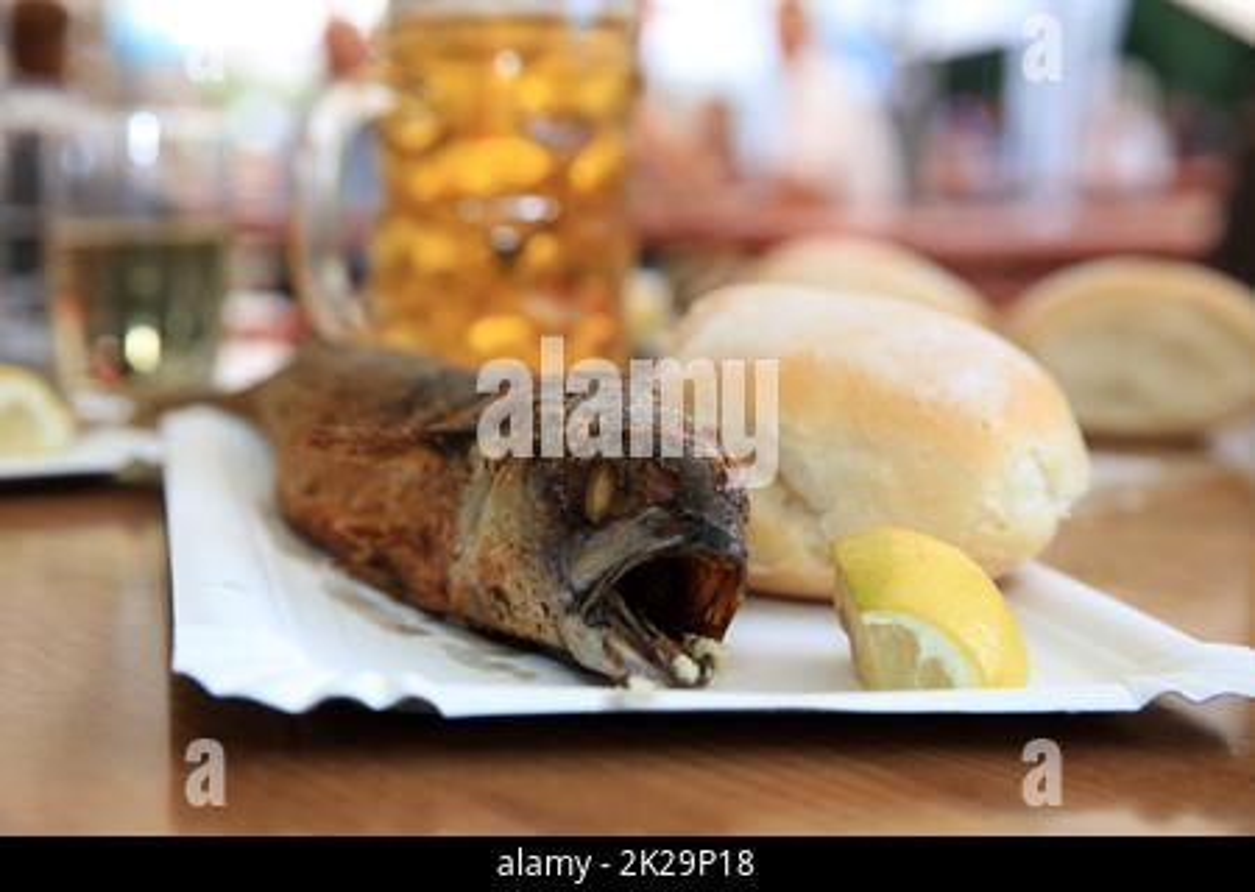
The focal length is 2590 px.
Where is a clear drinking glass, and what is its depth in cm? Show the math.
Location: (138, 257)
Edges: (121, 413), (151, 112)
Span in the image = √((151 − 121)² + (413 − 112)²) = 302 px
True span ≈ 12.1 cm
Depth = focal length × true span / span in the image = 2590 × 12.1 / 302 = 103.8 cm
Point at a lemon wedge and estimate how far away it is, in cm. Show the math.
Location: (924, 614)
Edges: (832, 553), (1024, 681)
Span in the image = √((1024 − 832)² + (681 − 553)²) = 231 px
True span ≈ 4.9 cm
Depth = focal length × true span / span in the image = 2590 × 4.9 / 231 = 54.9 cm
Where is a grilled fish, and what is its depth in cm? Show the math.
Location: (503, 519)
Edges: (230, 402), (732, 614)
Span in the image = √((732 − 230)² + (614 − 402)²) = 545 px
True span ≈ 11.9 cm
Depth = focal length × true span / span in the image = 2590 × 11.9 / 545 = 56.6 cm
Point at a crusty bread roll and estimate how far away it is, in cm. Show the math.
Location: (893, 430)
Edges: (673, 344), (1075, 500)
Span in the image = √((1075 − 673)² + (500 − 344)²) = 431 px
True span ≈ 10.7 cm
Depth = focal length × true span / span in the image = 2590 × 10.7 / 431 = 64.3 cm
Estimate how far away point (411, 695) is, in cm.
51.8
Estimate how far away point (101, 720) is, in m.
0.55
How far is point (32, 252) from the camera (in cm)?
123.6
